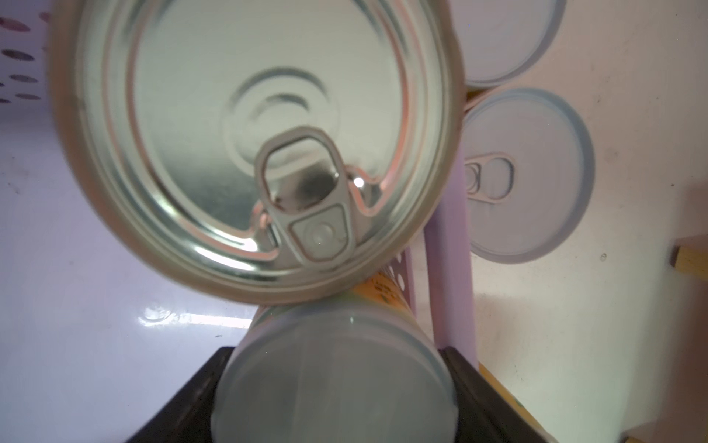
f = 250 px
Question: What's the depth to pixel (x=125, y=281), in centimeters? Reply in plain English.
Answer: Pixel (x=125, y=281) appears at a camera distance of 16.3 centimeters.

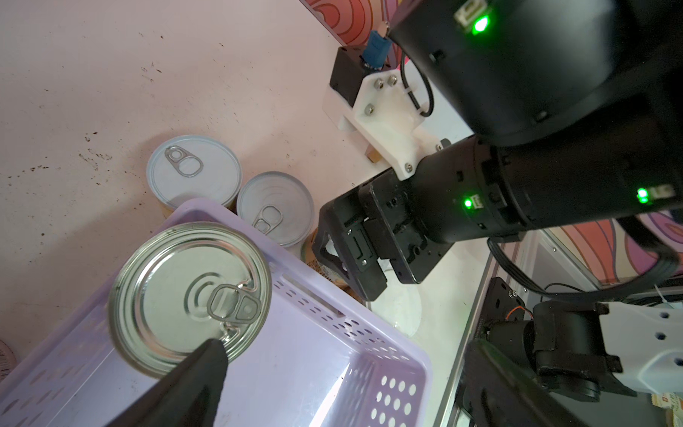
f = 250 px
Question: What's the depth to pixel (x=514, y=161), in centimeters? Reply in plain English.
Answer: Pixel (x=514, y=161) appears at a camera distance of 11.4 centimeters.

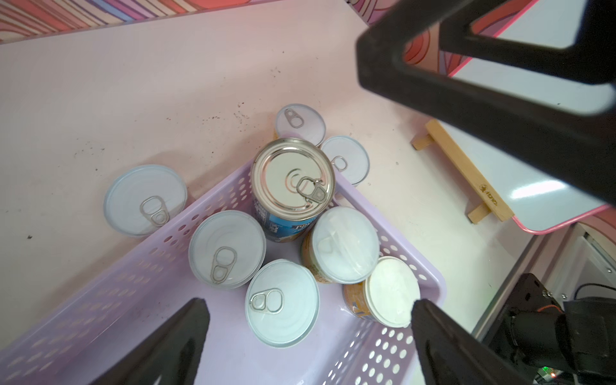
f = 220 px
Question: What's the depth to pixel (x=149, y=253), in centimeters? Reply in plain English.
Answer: Pixel (x=149, y=253) appears at a camera distance of 19.8 centimeters.

